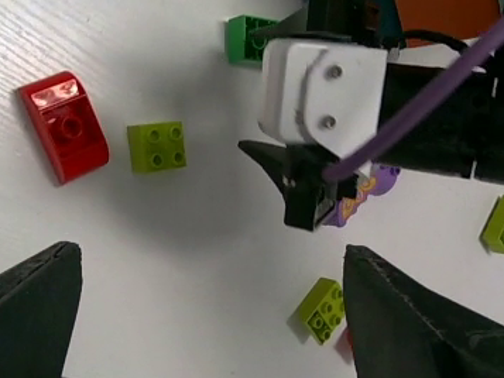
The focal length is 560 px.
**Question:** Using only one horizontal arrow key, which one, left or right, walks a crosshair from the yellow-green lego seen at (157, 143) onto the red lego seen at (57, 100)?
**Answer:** Left.

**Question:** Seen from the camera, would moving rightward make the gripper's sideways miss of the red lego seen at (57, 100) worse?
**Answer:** Yes.

